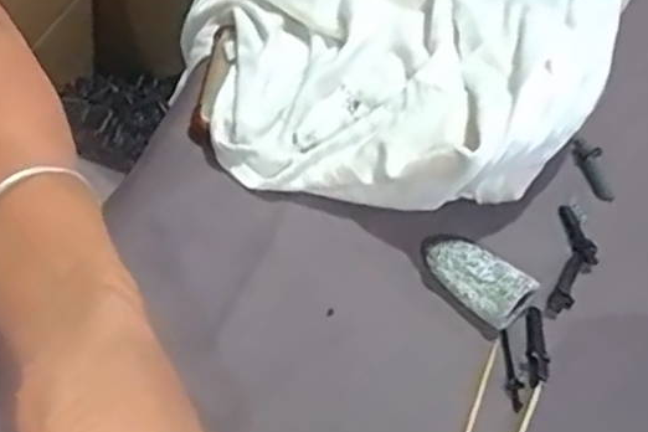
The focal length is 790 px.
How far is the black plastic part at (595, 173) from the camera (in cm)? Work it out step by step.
Edge pixels: (582, 137), (599, 199)
Physical size ≈ 3.2 cm
Apparent size = √((599 - 582)² + (199 - 137)²) = 64 px
Depth = focal length · physical size / apparent size = 790 · 3.2 / 64 = 39.5 cm
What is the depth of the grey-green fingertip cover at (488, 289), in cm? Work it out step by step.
Edge pixels: (424, 244), (524, 310)
Physical size ≈ 5.3 cm
Apparent size = √((524 - 424)² + (310 - 244)²) = 120 px
Depth = focal length · physical size / apparent size = 790 · 5.3 / 120 = 34.9 cm
